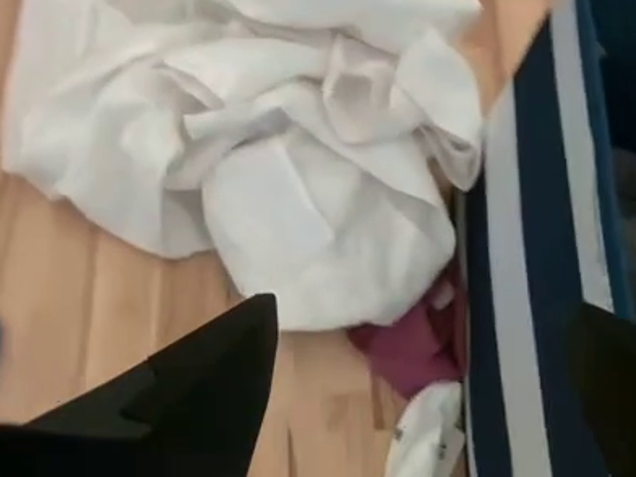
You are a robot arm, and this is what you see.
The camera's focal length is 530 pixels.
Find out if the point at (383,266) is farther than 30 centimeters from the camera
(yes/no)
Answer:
yes
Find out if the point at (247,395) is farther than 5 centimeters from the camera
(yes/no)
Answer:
yes
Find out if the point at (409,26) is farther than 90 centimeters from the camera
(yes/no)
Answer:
no
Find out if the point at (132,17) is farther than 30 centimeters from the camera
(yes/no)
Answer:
yes
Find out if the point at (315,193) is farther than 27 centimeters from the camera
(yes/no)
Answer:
yes
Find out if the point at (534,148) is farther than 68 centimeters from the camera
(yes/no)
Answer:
no
